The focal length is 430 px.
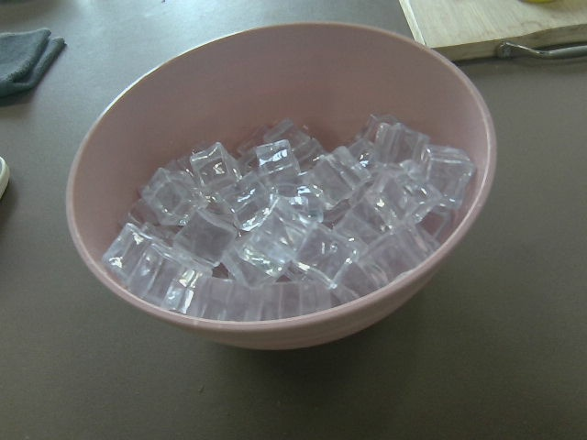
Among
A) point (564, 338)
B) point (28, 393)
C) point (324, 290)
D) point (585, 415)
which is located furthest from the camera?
point (28, 393)

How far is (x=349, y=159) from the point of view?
0.713 ft

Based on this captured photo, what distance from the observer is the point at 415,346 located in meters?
0.235

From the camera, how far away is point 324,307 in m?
0.177

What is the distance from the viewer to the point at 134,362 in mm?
252

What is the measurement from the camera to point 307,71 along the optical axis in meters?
0.271

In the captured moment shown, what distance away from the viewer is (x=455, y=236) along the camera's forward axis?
6.16 inches

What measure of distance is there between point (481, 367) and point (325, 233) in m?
0.116

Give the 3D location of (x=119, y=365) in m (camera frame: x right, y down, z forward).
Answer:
(-0.103, 0.084, 0.252)

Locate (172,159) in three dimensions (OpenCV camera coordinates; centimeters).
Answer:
(-7.4, -3.8, 26.1)

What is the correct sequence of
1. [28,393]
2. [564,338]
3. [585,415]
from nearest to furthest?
[585,415]
[564,338]
[28,393]

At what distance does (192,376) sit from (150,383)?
0.024 meters

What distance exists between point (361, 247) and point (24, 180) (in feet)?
1.044

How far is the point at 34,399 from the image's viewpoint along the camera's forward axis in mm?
247

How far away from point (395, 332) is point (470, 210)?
0.103m

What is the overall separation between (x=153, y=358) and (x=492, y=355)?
0.190 meters

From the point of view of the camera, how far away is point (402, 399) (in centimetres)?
21.9

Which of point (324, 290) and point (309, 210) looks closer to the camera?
point (324, 290)

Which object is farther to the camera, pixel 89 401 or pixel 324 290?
pixel 89 401

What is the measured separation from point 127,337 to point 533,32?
1.288ft

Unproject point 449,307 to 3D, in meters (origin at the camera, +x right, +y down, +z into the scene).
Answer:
(0.089, 0.049, 0.245)

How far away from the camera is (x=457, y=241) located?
15.6 centimetres
